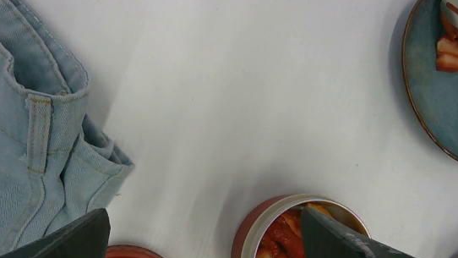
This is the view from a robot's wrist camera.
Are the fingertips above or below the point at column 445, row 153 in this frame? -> below
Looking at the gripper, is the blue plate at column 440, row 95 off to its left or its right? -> right
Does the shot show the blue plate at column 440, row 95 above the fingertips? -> yes
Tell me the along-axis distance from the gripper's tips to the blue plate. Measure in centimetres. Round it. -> 21cm
